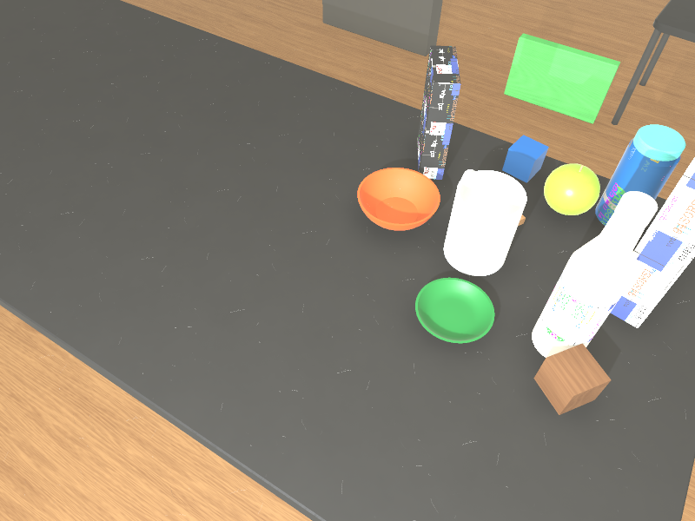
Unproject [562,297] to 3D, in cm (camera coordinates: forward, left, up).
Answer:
(56.8, -22.4, -3.8)

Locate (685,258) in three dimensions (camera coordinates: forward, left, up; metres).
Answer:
(0.566, -0.350, 0.002)

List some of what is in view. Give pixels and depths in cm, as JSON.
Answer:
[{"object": "bowl", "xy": [398, 198], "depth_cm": 79.8}, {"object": "jar", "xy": [642, 167], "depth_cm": 67.7}]

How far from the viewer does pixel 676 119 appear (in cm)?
243.0

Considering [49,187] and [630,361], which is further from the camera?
[49,187]

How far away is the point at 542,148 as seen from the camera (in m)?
0.81

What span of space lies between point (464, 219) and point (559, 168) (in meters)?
0.20

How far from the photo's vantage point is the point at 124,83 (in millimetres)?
981

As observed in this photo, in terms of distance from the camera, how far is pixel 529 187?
82.2 cm

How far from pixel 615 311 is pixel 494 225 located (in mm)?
191

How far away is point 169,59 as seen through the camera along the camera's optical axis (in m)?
1.03

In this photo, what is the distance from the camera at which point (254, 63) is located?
1027 mm

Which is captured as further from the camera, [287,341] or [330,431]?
[287,341]

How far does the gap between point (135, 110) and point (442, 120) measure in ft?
1.74

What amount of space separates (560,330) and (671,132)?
0.993ft

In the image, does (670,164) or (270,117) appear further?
(270,117)

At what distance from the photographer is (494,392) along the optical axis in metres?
0.61

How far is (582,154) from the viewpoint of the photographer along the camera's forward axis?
2.27 meters
